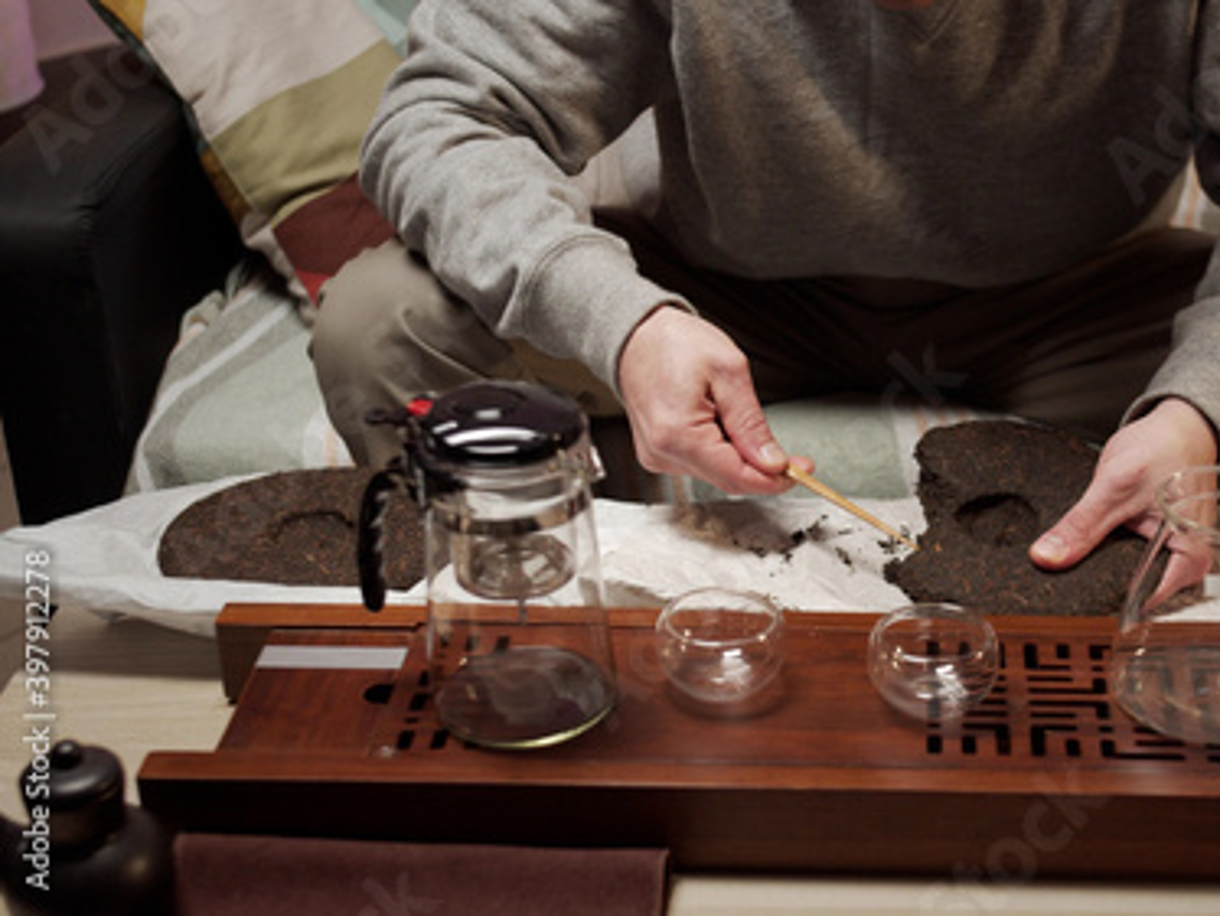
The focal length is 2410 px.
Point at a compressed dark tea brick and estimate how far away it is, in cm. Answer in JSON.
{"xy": [291, 532], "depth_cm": 122.1}
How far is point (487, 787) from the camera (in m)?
0.971
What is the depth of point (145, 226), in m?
1.545
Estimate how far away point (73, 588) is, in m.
1.144
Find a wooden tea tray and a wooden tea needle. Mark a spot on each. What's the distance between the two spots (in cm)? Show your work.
Wooden tea tray: at (794, 754), depth ≈ 99.5 cm
Wooden tea needle: at (849, 506), depth ≈ 116.2 cm
Gap in the image plane ≈ 10.2 cm
Depth gap = 116.2 - 99.5 = 16.7 cm
Distance = √(gap in the image plane² + depth gap²) = √(10.2² + 16.7²) = 19.6 cm
